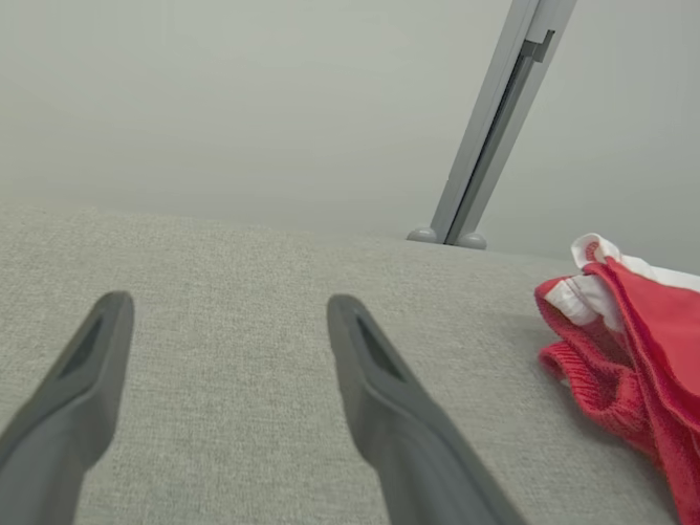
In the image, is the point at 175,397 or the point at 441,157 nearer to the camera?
the point at 175,397

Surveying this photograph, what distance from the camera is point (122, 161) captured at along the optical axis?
61.8 centimetres

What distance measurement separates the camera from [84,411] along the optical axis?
0.229 feet

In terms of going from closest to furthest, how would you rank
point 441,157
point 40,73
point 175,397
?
point 175,397 < point 40,73 < point 441,157

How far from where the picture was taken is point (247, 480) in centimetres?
19.2

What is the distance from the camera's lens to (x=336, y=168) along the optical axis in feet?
2.19

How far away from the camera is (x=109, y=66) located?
0.56 meters

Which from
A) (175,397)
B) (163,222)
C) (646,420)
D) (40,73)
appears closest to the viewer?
(175,397)

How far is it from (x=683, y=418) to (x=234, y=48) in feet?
1.74

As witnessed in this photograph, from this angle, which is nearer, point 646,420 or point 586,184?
point 646,420

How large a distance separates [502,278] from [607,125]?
0.41m

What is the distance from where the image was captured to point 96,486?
172 mm

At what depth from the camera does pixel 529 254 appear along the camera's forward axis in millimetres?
781

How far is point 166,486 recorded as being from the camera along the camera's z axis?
0.18 m

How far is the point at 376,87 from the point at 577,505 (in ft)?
1.66

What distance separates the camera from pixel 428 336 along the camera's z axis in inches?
11.80

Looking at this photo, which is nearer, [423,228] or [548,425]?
[548,425]

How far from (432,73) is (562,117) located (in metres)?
0.17

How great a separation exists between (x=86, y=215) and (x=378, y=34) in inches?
15.49

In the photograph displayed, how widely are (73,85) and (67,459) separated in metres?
0.62

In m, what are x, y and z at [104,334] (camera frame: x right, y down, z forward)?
(-0.042, 0.013, 0.082)

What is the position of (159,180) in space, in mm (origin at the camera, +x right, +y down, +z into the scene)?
(-246, -108, 640)

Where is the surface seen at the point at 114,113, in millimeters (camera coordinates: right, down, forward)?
(-284, -183, 587)
